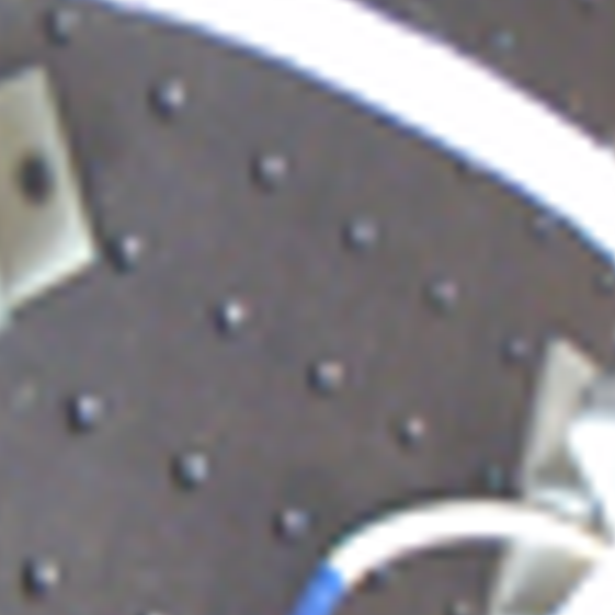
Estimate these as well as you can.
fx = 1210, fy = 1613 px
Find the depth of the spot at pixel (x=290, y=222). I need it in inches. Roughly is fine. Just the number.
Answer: 10
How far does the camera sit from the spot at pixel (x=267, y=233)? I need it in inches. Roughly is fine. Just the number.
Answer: 10
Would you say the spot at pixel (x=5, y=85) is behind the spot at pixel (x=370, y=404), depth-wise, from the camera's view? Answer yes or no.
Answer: No.
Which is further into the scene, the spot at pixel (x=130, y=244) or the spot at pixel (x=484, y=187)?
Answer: spot at pixel (x=484, y=187)
